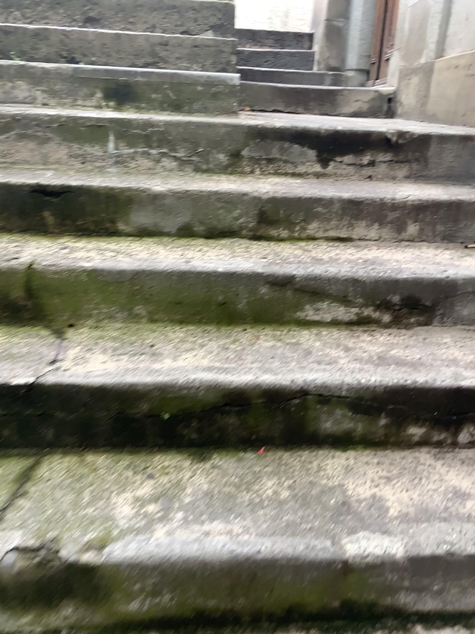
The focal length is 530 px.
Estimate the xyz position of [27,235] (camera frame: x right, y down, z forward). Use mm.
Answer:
(-602, -215, 1513)

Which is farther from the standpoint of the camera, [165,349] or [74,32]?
[74,32]

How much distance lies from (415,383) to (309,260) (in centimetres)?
48

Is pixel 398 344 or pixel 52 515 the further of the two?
pixel 398 344

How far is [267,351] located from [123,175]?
0.81m

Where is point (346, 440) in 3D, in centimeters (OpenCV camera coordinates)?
(25, 30, 120)

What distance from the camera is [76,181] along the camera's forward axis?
1594mm

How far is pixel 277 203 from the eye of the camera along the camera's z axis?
161 cm

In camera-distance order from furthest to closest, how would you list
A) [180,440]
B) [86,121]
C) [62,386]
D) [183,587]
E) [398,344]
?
[86,121] > [398,344] > [180,440] > [62,386] > [183,587]

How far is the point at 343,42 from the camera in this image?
4254mm

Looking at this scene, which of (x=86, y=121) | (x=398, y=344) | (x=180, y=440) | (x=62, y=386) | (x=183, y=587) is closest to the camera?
(x=183, y=587)

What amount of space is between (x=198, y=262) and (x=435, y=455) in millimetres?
739

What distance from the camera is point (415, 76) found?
2791 mm

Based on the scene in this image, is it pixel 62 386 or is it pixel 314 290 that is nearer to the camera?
pixel 62 386

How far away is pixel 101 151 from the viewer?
1762 mm

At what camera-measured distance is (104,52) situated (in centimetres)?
218

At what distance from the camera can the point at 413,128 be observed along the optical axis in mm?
1881

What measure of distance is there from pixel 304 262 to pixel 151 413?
0.61 meters

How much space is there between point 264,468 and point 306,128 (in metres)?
1.22

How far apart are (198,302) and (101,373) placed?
14.2 inches

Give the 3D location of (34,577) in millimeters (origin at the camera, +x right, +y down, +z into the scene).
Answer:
(-339, 447, 882)

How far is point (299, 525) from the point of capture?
0.97 meters

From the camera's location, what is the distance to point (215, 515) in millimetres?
980
